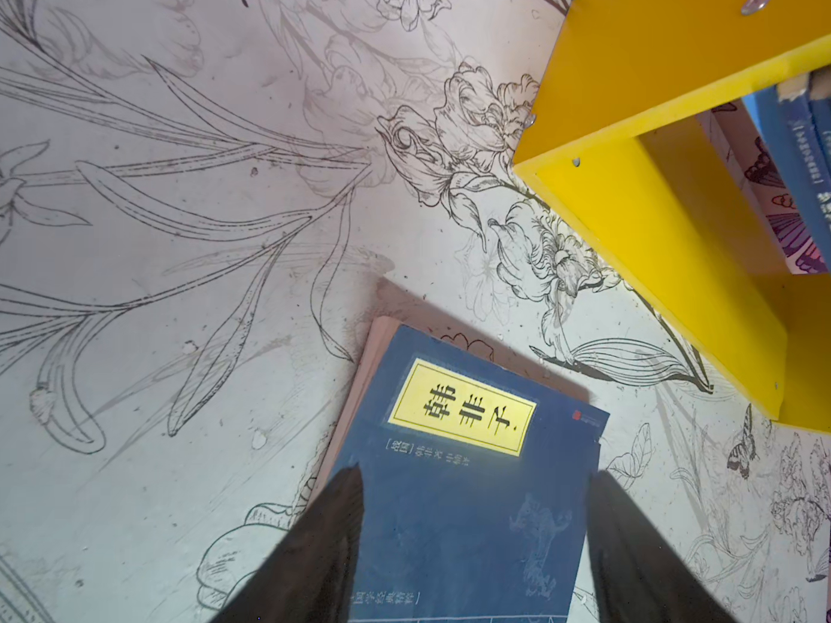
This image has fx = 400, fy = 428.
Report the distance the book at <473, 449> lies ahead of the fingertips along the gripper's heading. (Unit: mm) 91
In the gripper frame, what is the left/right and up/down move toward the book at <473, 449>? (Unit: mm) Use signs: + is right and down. [2, 94]
